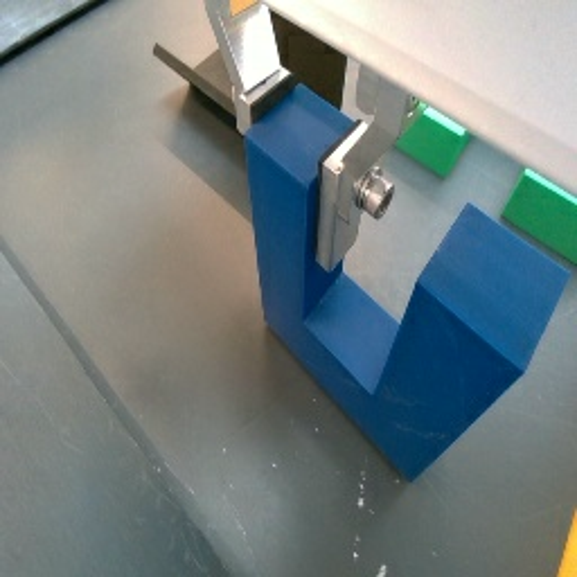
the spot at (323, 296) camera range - 17.4 cm.
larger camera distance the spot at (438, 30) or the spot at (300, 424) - The spot at (300, 424).
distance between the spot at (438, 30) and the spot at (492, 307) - 5.8 cm.
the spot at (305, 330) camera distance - 17.2 cm.
